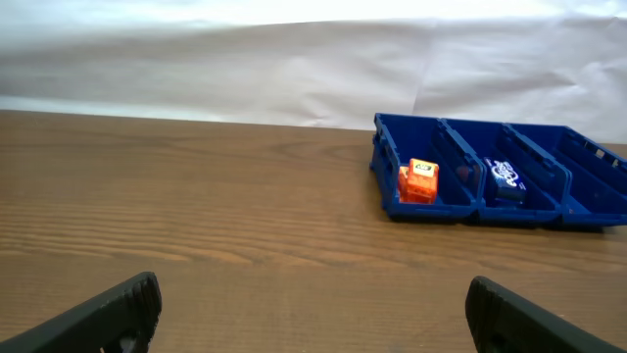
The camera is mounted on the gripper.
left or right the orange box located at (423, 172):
right
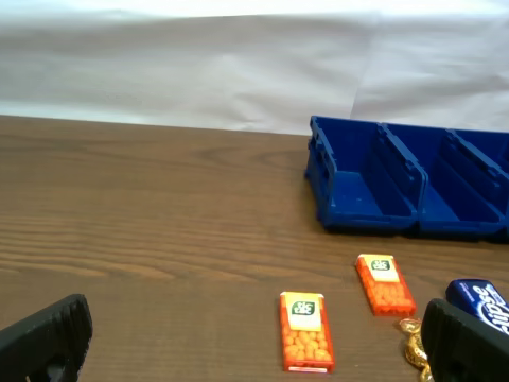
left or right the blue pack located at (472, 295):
right
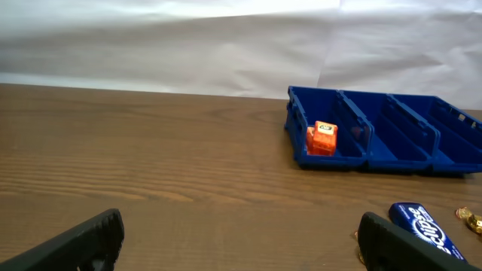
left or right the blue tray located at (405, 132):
right
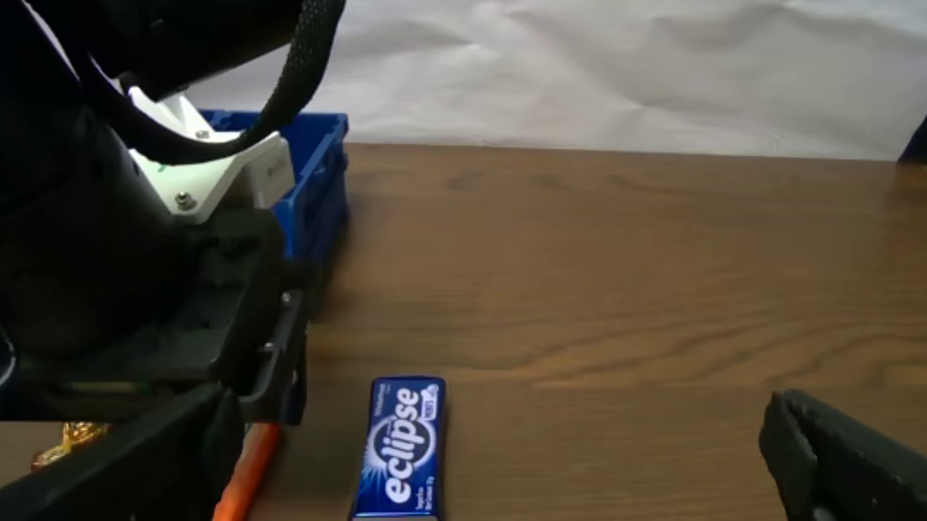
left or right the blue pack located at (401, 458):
left
